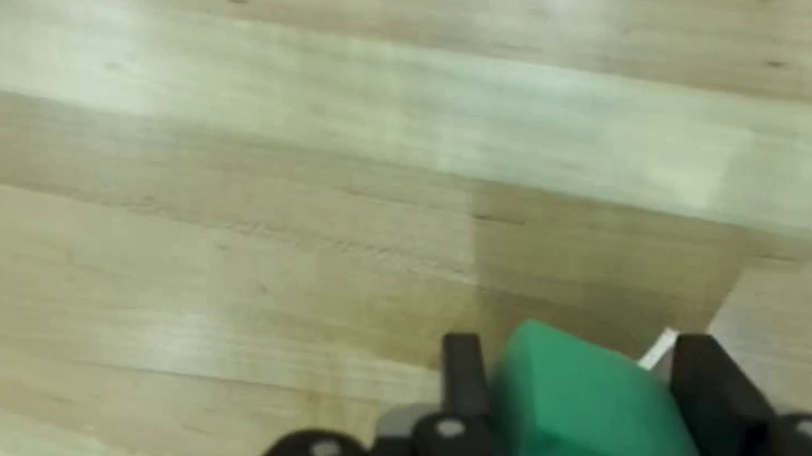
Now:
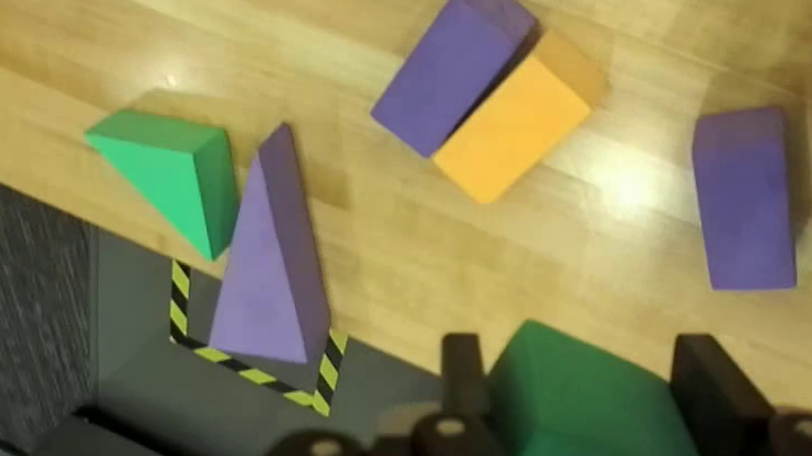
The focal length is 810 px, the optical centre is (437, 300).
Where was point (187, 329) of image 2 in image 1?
out of view
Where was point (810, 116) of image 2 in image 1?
out of view
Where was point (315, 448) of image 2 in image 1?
on the gripper
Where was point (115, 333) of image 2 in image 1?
out of view
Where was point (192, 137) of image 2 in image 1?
out of view
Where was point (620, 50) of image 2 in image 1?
out of view
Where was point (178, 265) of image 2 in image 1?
out of view
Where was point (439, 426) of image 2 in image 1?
on the gripper
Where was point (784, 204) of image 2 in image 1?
out of view
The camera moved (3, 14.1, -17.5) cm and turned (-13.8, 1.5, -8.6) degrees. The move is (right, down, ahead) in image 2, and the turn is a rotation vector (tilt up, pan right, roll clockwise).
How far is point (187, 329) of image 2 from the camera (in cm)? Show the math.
Match in image 1: out of view, so can't triangulate
Estimated depth: about 214.1 cm
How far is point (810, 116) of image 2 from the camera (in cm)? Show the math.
Match in image 1: out of view, so can't triangulate
Estimated depth: about 36.1 cm
